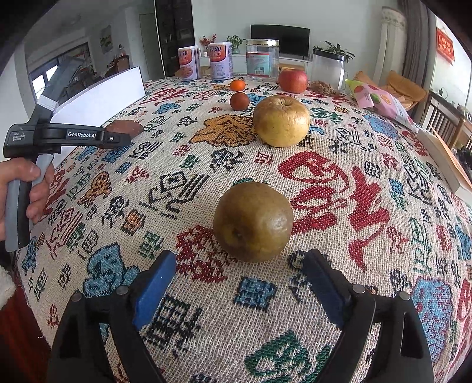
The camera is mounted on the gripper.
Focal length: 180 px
If a flash went off at the camera, which object would its light reach first, the round brown-green fruit located at (x=253, y=220) or the red apple?
the round brown-green fruit

To centre the snack bag located at (x=369, y=96) in the frame, would a left or right pan of the camera help?
right

In an upside-down mirrored copy of this picture, flipped only top to bottom, which half holds the part of the snack bag located at (x=369, y=96): right or left?
right

